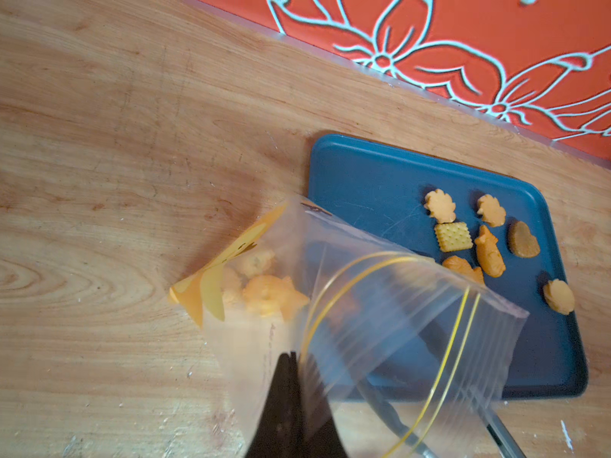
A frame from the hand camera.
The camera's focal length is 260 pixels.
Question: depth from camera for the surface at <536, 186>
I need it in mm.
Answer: 426 millimetres

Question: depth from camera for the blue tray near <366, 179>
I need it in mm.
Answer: 321 millimetres

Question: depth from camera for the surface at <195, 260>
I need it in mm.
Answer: 242 millimetres

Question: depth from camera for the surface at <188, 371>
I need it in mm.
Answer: 219 millimetres

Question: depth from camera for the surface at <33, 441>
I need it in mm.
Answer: 180 millimetres

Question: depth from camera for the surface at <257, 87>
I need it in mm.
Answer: 315 millimetres

